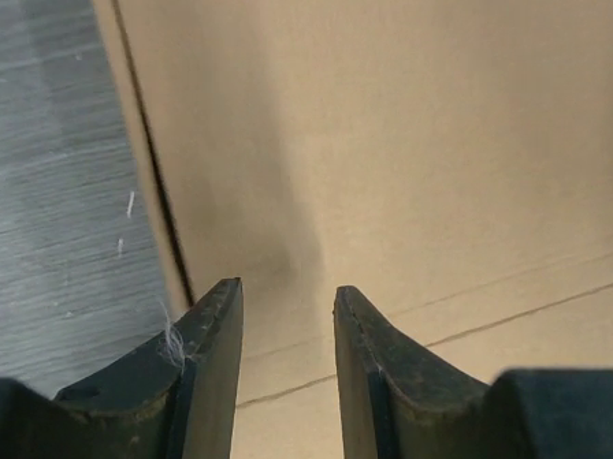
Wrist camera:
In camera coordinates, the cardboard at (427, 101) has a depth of 18.6 centimeters.
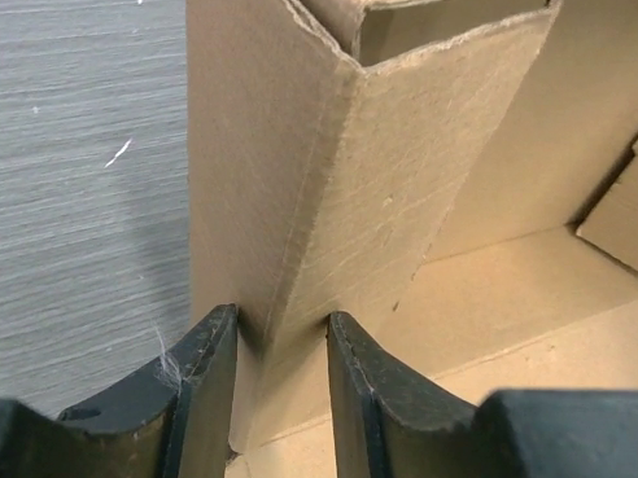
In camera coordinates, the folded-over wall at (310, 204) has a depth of 10.3 centimeters.
